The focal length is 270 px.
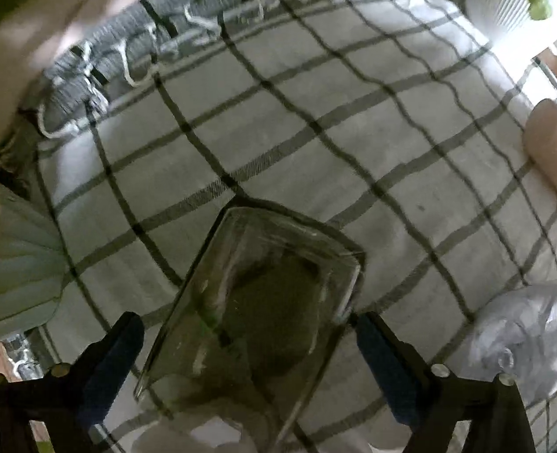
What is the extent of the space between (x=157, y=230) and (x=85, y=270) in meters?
0.062

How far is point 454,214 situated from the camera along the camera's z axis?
14.7 cm

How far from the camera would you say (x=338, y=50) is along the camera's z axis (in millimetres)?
173

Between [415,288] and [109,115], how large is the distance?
9.53 inches

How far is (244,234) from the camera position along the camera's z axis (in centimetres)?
14.3

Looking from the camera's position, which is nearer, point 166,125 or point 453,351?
point 453,351

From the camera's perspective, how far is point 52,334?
135 mm

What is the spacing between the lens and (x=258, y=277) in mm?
141

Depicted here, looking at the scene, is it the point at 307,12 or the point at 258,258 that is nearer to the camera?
the point at 258,258

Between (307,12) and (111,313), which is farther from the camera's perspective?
(307,12)

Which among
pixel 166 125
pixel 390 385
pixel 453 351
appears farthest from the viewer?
pixel 166 125

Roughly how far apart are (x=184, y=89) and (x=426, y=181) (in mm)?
175

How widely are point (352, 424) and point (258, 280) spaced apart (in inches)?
4.07

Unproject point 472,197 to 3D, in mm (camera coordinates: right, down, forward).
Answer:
(132, -21, 149)

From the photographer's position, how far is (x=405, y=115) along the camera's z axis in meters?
0.160

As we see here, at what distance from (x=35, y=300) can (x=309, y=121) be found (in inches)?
8.28

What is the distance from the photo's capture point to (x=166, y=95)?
16.8 centimetres

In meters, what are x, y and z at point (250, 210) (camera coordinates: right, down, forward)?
(-0.015, -0.009, 0.149)

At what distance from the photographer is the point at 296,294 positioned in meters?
0.140

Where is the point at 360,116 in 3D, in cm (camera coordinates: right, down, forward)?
(5.4, -7.1, 16.0)

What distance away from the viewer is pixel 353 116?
0.160m

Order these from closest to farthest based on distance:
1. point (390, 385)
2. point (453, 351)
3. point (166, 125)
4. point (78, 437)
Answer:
point (78, 437), point (390, 385), point (453, 351), point (166, 125)

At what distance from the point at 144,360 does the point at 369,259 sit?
0.144m
